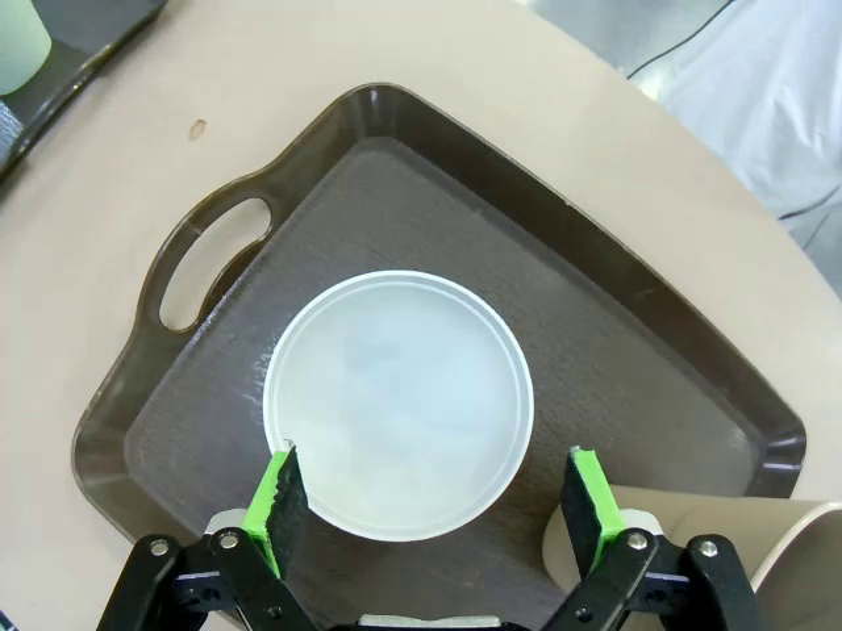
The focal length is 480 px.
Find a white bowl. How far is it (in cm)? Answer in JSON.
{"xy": [399, 401], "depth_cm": 22.7}
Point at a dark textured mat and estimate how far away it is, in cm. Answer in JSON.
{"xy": [580, 330], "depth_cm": 26.4}
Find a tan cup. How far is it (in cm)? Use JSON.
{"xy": [790, 565], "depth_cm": 13.5}
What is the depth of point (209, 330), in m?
0.24
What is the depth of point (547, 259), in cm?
26.8
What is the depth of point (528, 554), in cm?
24.1
